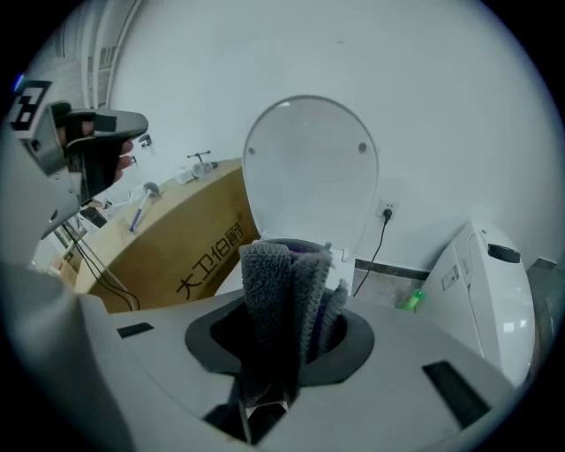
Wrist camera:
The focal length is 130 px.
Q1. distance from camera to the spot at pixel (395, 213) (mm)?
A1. 470 mm

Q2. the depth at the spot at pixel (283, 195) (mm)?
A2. 378 mm

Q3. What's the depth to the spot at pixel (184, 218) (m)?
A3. 0.335 m

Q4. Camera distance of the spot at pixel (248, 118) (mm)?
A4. 485 mm

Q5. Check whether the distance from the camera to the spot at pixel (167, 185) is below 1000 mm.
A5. yes

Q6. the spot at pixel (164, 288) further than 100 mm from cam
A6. yes

